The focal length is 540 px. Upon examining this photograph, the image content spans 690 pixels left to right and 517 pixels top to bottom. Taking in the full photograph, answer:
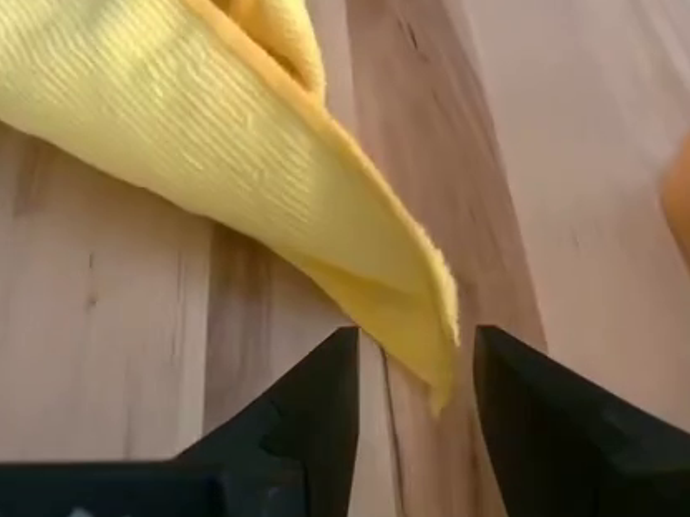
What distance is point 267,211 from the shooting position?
0.12 metres

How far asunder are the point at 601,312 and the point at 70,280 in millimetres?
141

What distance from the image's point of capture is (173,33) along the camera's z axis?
0.11 meters

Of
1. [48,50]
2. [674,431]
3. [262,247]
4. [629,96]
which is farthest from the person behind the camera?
[629,96]

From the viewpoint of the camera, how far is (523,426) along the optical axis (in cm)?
7.9

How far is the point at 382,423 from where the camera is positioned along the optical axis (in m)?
0.13

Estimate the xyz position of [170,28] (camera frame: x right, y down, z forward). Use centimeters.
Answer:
(-3.6, -4.8, 11.3)

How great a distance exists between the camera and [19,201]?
15.5cm

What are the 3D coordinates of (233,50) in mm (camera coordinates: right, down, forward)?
(-23, -43, 111)

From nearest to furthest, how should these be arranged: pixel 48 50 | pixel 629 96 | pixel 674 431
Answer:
pixel 674 431 < pixel 48 50 < pixel 629 96

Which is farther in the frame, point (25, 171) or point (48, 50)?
point (25, 171)

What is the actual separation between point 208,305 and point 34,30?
7.4 centimetres

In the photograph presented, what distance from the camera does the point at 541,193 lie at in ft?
0.52

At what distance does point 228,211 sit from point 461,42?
11.1 cm

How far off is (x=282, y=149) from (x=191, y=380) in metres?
0.06

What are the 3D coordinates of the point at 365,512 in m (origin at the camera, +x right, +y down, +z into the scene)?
(0.005, 0.057, 0.119)

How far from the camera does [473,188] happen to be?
0.16 metres

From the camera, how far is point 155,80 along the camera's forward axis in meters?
0.12

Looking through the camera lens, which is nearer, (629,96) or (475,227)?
(475,227)

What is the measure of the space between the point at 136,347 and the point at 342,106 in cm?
9.4

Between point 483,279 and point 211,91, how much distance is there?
0.08 m

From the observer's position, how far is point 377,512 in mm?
119

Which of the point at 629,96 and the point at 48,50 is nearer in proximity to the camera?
the point at 48,50
